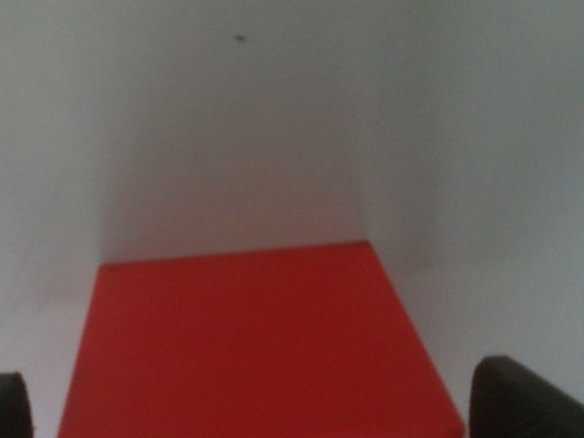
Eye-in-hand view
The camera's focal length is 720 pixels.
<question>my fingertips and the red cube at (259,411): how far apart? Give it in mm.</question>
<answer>27 mm.</answer>
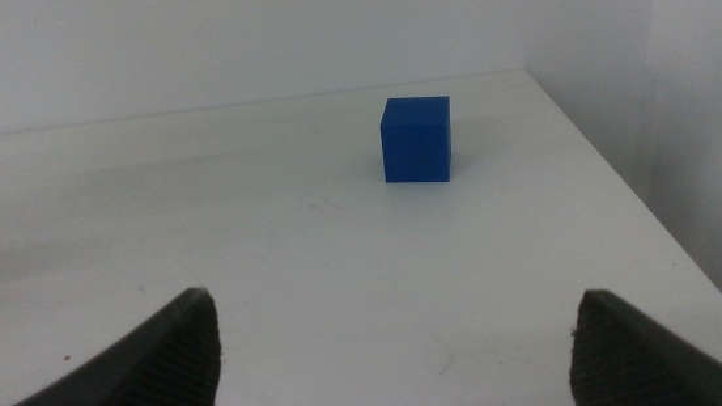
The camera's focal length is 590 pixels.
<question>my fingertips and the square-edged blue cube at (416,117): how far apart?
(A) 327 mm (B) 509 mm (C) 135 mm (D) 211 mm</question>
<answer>A</answer>
